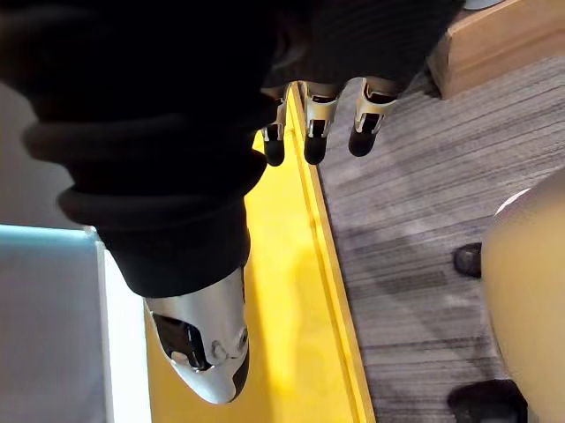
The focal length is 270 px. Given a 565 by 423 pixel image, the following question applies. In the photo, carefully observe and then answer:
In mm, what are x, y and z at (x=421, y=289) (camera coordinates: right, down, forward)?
(299, 142, 552)

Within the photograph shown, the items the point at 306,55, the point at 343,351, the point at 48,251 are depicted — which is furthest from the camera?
the point at 48,251

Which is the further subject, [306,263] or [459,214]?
[459,214]

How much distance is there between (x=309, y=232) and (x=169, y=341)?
39.2cm

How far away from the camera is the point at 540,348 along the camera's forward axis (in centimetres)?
14.0

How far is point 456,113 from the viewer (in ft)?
1.833

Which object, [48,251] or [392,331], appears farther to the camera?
[48,251]

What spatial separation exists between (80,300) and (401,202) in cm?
93.4

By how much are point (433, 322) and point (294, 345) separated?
30.1 cm

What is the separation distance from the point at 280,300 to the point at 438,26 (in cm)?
42.9

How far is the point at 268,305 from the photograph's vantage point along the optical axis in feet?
1.510

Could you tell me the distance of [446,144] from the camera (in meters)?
0.561

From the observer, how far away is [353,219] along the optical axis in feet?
2.091

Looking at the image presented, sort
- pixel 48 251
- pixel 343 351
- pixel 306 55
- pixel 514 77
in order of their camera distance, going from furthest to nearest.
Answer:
1. pixel 48 251
2. pixel 514 77
3. pixel 343 351
4. pixel 306 55

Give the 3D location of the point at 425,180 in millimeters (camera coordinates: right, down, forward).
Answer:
(316, -86, 572)

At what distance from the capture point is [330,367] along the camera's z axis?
0.412m

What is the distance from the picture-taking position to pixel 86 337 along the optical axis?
78.5 centimetres

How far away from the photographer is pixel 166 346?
6.8cm

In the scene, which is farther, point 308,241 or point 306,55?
point 308,241

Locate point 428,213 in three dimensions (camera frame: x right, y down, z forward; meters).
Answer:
(0.317, -0.015, 0.560)

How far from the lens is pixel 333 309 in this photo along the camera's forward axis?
1.440 ft

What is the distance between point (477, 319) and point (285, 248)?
385 millimetres

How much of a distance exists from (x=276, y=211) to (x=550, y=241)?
1.215 feet
